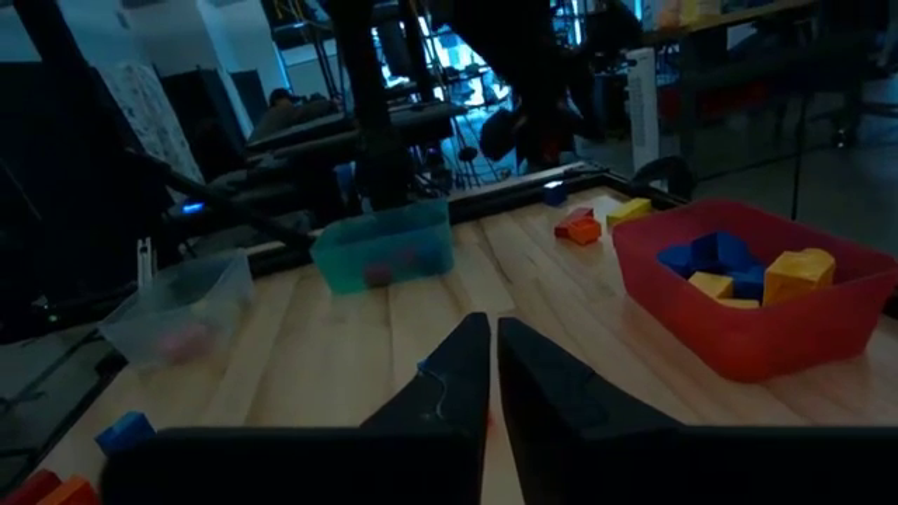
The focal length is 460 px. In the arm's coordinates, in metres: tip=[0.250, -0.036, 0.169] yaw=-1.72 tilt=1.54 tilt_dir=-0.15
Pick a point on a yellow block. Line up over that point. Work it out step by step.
Yellow block: pixel (721, 282)
Going straight down, the gripper lands: below the picture
Gap right in the picture ≈ 0.185 m
Gap up in the picture ≈ 0.248 m
Picture right, in the arm's axes = (cos(yaw), sin(yaw)) = (cos(-1.72), sin(-1.72)) = (-0.149, -0.989)
Picture up, in the arm's axes = (-sin(yaw), cos(yaw)) = (0.989, -0.149)
Move = gap right * picture right + gap up * picture up = 0.185 * (-0.149, -0.989) + 0.248 * (0.989, -0.149) = (0.218, -0.220) m
Goal = tip + move = (0.250, -0.036) + (0.218, -0.220) = (0.468, -0.256) m
Length of the move = sqrt(0.218^2 + (-0.220)^2) = 0.310 m
Lined up before moving (within 0.02 m)? 0.310 >= 0.02, so no
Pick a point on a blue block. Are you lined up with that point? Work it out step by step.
Blue block: pixel (132, 429)
Going straight down, the gripper lands: below the picture
Gap right in the picture ≈ -0.325 m
Gap up in the picture ≈ 0.205 m
Picture right, in the arm's axes = (cos(yaw), sin(yaw)) = (cos(-1.72), sin(-1.72)) = (-0.149, -0.989)
Picture up, in the arm's axes = (-sin(yaw), cos(yaw)) = (0.989, -0.149)
Move = gap right * picture right + gap up * picture up = -0.325 * (-0.149, -0.989) + 0.205 * (0.989, -0.149) = (0.251, 0.291) m
Goal = tip + move = (0.250, -0.036) + (0.251, 0.291) = (0.501, 0.255) m
Length of the move = sqrt(0.251^2 + 0.291^2) = 0.384 m
Lined up (within 0.02 m)? 0.384 >= 0.02, so no
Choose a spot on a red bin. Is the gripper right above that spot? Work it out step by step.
Red bin: pixel (765, 342)
Going straight down, the gripper lands: below the picture
Gap right in the picture ≈ 0.166 m
Gap up in the picture ≈ 0.159 m
Picture right, in the arm's axes = (cos(yaw), sin(yaw)) = (cos(-1.72), sin(-1.72)) = (-0.149, -0.989)
Picture up, in the arm's axes = (-sin(yaw), cos(yaw)) = (0.989, -0.149)
Move = gap right * picture right + gap up * picture up = 0.166 * (-0.149, -0.989) + 0.159 * (0.989, -0.149) = (0.133, -0.188) m
Goal = tip + move = (0.250, -0.036) + (0.133, -0.188) = (0.383, -0.224) m
Length of the move = sqrt(0.133^2 + (-0.188)^2) = 0.230 m
Lined up (within 0.02 m)? 0.230 >= 0.02, so no
